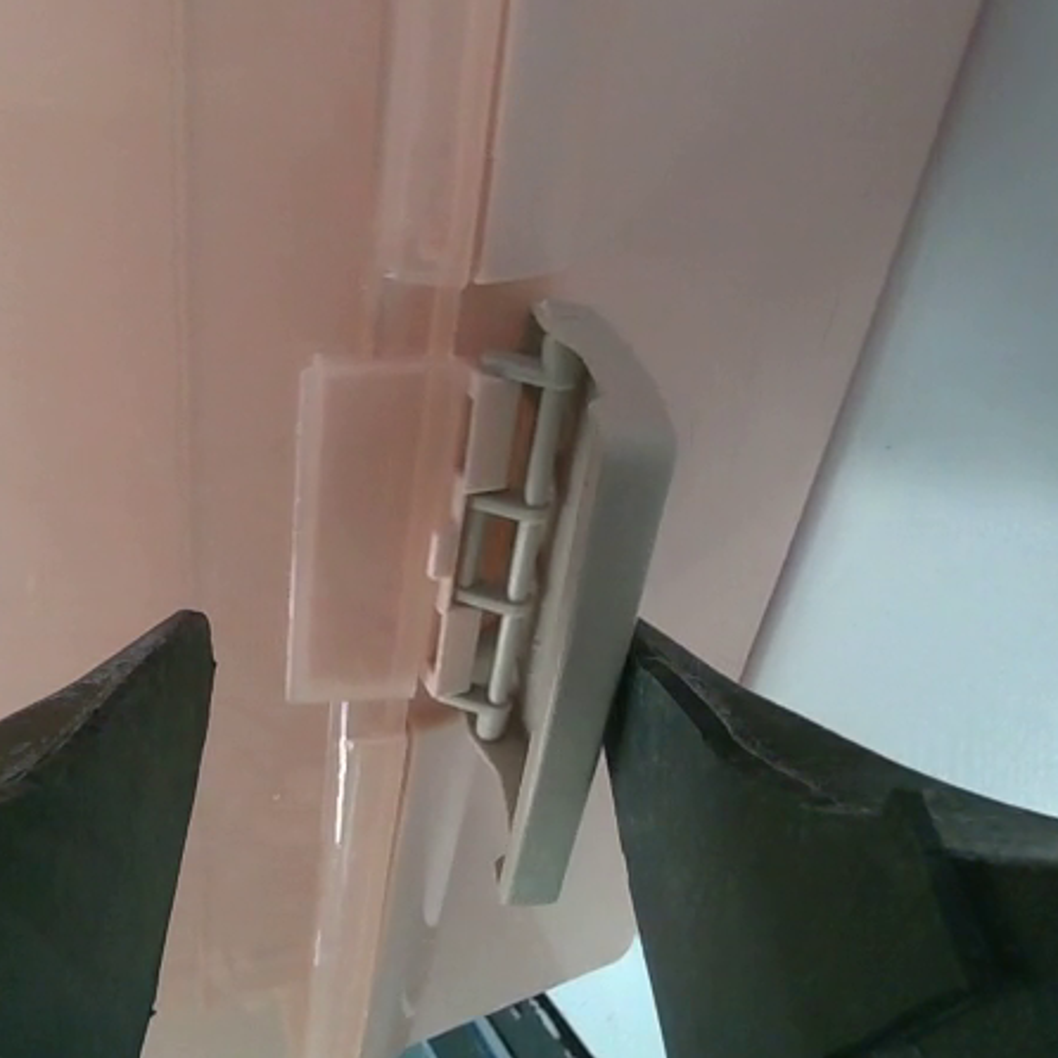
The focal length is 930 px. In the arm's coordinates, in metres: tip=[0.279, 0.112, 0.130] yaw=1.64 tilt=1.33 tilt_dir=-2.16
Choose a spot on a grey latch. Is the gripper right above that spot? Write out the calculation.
Grey latch: at (577, 594)
Where the gripper would land: (977, 560)
Offset right in the image: about 0.029 m, ignoring height (the point only appears left of the landing spot because of the viewpoint)
Offset up in the image: about 0.013 m, ignoring height (the point only appears below the landing spot because of the viewpoint)
Image right, in the arm's axes = (cos(yaw), sin(yaw)) = (cos(1.64), sin(1.64)) = (-0.069, 0.998)
Image up, in the arm's axes = (-sin(yaw), cos(yaw)) = (-0.998, -0.069)
Move = offset right * image right + offset up * image up = 0.029 * (-0.069, 0.998) + 0.013 * (-0.998, -0.069) = (-0.015, 0.028) m
Target = tip + move = (0.279, 0.112) + (-0.015, 0.028) = (0.264, 0.140) m
Length of the move = sqrt((-0.015)^2 + 0.028^2) = 0.032 m
Lined up (within 0.02 m)? 0.032 >= 0.02, so no
